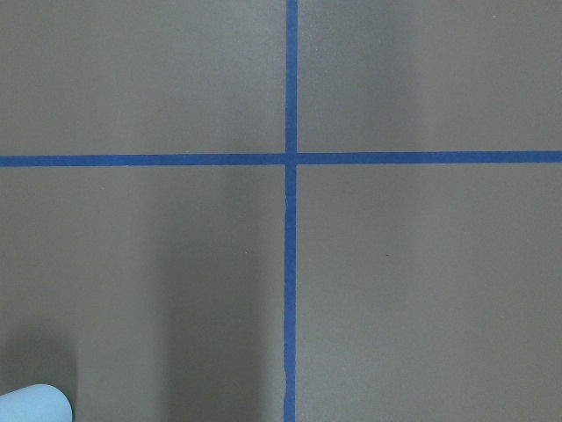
3D dist the spot at pixel (385, 381) to the spot at pixel (369, 153) (cm)	19.5
3D dist the spot at pixel (145, 35) to the spot at pixel (15, 405) (cm)	32.2
3D dist the spot at pixel (198, 175) to the spot at pixel (476, 315) (cm)	26.6
the spot at pixel (145, 35) z-depth (cm)	36.7
distance camera to the spot at pixel (476, 315) (cm)	34.1
the spot at pixel (15, 405) depth from viewpoint (cm)	30.4
distance camera to the spot at pixel (385, 381) (cm)	34.4
